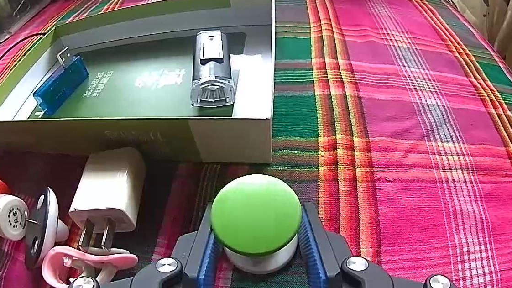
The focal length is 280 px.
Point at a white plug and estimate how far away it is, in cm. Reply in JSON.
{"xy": [109, 191], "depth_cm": 11.7}
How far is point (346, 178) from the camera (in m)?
0.14
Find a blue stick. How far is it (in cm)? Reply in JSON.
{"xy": [61, 84], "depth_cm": 19.0}
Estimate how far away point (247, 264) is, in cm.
10.9
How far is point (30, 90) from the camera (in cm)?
21.0
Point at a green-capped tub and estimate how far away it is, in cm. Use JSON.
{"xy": [256, 223], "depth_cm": 10.0}
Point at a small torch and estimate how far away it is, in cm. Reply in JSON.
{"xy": [213, 75], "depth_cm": 16.4}
